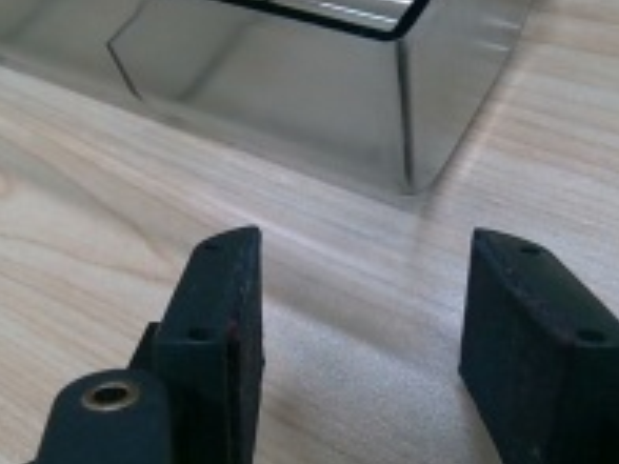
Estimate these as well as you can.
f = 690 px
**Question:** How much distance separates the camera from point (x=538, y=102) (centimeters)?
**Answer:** 13.9

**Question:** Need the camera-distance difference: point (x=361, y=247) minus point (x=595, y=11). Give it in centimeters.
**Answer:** -2.5

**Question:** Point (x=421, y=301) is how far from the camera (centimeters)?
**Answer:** 11.8

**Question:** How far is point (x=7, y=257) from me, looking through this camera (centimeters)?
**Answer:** 13.9

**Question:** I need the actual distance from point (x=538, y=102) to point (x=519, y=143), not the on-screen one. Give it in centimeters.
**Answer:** 1.1

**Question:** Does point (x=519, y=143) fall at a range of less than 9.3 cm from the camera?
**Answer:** no

